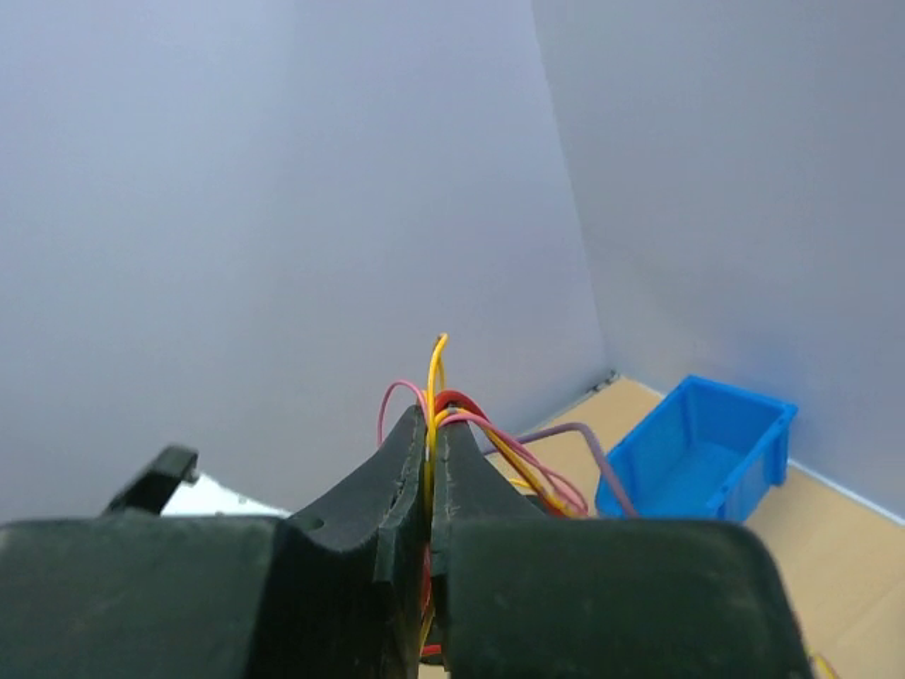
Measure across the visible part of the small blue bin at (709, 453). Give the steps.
Physical span ≈ 20.2 cm
Edges: (624, 438), (784, 467)
Span in pixels = √((784 − 624)² + (467 − 438)²) = 163 px
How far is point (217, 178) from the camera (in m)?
0.661
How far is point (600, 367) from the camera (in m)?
1.064
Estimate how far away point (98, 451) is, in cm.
70.6
